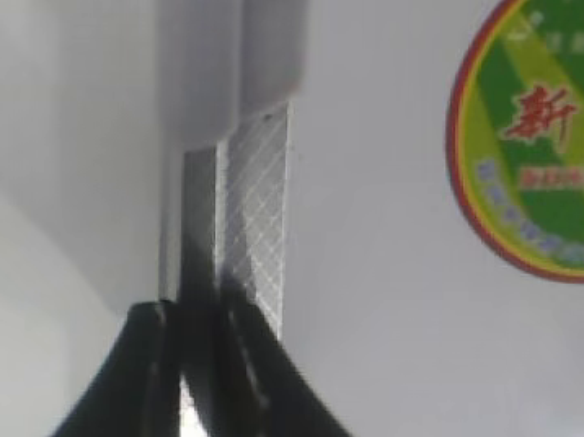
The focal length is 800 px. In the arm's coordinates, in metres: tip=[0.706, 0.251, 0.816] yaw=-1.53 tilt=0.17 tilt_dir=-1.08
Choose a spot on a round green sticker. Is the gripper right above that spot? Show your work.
Round green sticker: at (578, 105)
Going straight down, the gripper lands at: (189, 357)
Offset right in the picture ~ 0.059 m
Offset up in the picture ~ 0.041 m
Picture right, in the arm's axes = (cos(yaw), sin(yaw)) = (cos(-1.53), sin(-1.53)) = (0.041, -0.999)
Picture up, in the arm's axes = (-sin(yaw), cos(yaw)) = (0.999, 0.041)
Move = offset right * picture right + offset up * picture up = 0.059 * (0.041, -0.999) + 0.041 * (0.999, 0.041) = (0.043, -0.057) m
Goal = tip + move = (0.706, 0.251) + (0.043, -0.057) = (0.749, 0.194) m
Distance to move = sqrt(0.043**2 + (-0.057)**2) = 0.071 m
Lined up (within 0.02 m)? 0.071 >= 0.02, so no
